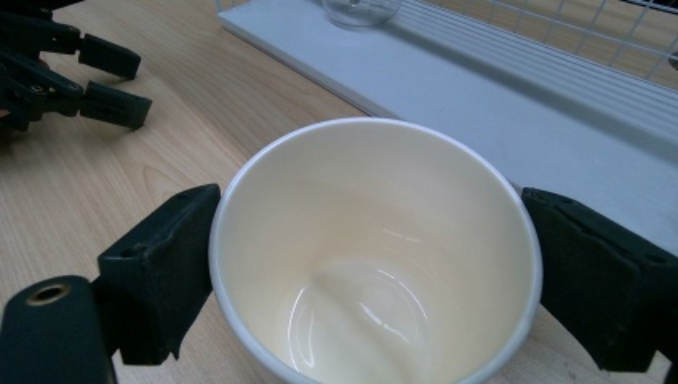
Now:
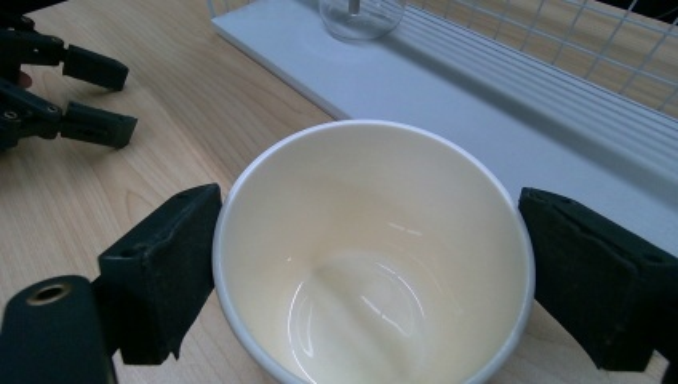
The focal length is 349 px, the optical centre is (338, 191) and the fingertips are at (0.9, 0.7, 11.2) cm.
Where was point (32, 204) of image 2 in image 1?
[53, 180]
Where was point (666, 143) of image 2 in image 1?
[656, 104]
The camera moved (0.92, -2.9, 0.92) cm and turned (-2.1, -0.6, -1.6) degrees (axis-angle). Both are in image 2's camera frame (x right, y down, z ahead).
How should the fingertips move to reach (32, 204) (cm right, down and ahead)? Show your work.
In image 1: (53, 180)
Lens distortion: small
Without the rotation = (53, 180) rotated by (2.1, 0.6, 1.6) degrees = (59, 159)
Parallax in y = 159 − 204 = -45 px
Pixels from centre = 159 − 191 = -32 px
Depth = (focal length × move down − pixels from centre × move ahead) / parallax = (349 × (-2.9) − (-32) × 0.92) / (-45) = (-1012.1 − (-29.44)) / (-45) = -982.66 / (-45) = 21.8 cm
Right of the camera ≈ -19.3 cm
Down from the camera ≈ 0.8 cm
From the fingertips = (right, down, depth) − fingertips = (-19.3, 0.8, 21.8) − (0.9, 0.7, 11.2) = (-20.2, 0.1, 10.6) cm
Between the fingers? no
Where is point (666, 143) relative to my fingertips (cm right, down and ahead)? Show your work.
In image 1: (656, 104)
Lens distortion: small
Without the rotation = (656, 104) rotated by (2.1, 0.6, 1.6) degrees = (668, 99)
Parallax in y = 99 − 143 = -44 px
Pixels from centre = 99 − 191 = -92 px
Depth = (focal length × move down − pixels from centre × move ahead) / parallax = (349 × (-2.9) − (-92) × 0.92) / (-44) = (-1012.1 − (-84.64)) / (-44) = -927.46 / (-44) = 21.1 cm
Right of the camera ≈ 20.0 cm
Down from the camera ≈ -2.9 cm
From the fingertips = (right, down, depth) − fingertips = (20.0, -2.9, 21.1) − (0.9, 0.7, 11.2) = (19.1, -3.6, 9.9) cm
Between the fingers? no
